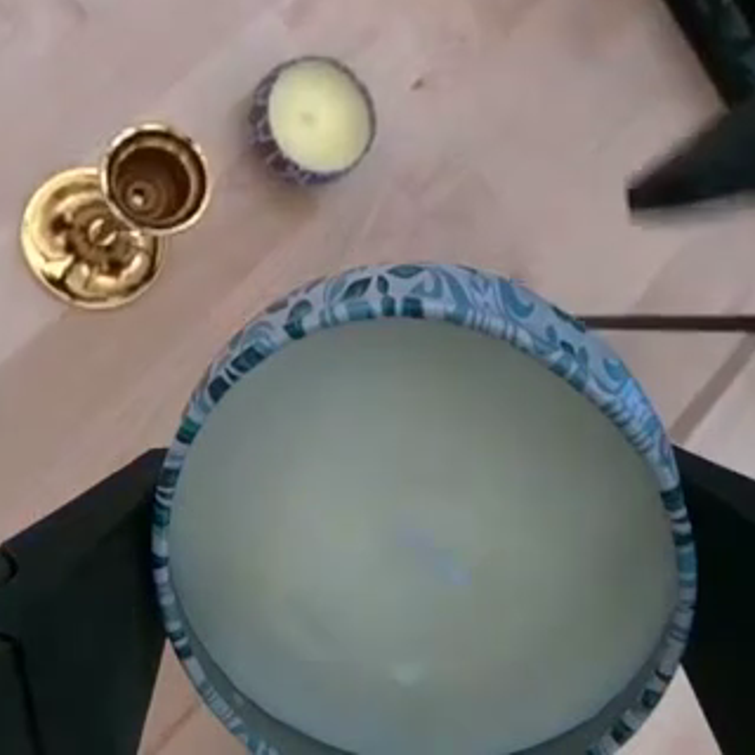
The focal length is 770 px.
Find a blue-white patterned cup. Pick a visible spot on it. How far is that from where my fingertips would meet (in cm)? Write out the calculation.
Where the fingertips would meet: at (398, 471), depth ≈ 11.0 cm
Blue-white patterned cup: at (428, 569), depth ≈ 9.0 cm
Ahead = object depth − fingertip depth = 9.0 − 11.0 = -2.0 cm
Right of the fingertips ≈ 0.2 cm
Down from the fingertips ≈ 0.8 cm
Distance = √(ahead² + right² + down²) = √((-2.0)² + 0.2² + 0.8²) = 2.2 cm
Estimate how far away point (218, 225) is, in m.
0.391
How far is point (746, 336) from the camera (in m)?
0.348
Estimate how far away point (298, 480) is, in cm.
8.7
